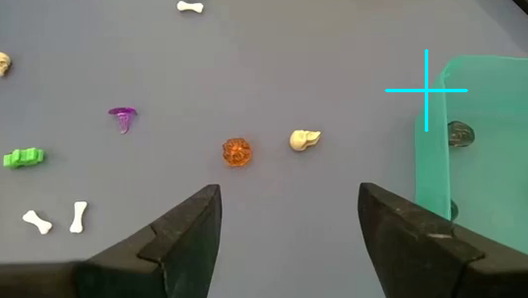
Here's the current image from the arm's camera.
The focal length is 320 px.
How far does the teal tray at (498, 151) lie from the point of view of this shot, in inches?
9.8 inches
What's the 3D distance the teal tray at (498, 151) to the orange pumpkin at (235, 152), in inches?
8.0 inches
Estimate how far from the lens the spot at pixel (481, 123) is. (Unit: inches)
10.1 inches
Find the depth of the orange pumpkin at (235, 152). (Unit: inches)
10.1 inches
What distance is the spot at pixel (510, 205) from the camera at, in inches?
9.3 inches
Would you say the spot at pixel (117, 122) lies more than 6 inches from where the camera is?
yep
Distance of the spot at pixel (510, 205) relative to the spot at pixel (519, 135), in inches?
2.3 inches
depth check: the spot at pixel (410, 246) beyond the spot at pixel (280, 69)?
nope
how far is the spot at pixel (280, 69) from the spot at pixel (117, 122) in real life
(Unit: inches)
6.0 inches
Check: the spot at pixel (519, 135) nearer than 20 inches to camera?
yep
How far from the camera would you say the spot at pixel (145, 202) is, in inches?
10.2 inches
